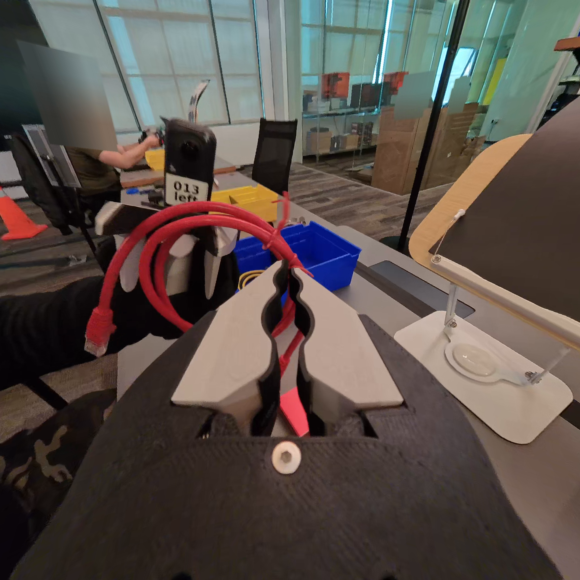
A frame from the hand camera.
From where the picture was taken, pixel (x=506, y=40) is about 3.45 m away.
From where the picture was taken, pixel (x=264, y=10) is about 3.99 m away.
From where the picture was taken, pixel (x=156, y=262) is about 0.16 m away.
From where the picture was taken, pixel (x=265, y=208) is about 0.96 m away.
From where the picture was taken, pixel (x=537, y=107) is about 2.78 m away.
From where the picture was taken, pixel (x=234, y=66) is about 4.23 m away.
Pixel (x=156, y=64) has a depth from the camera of 3.76 m.
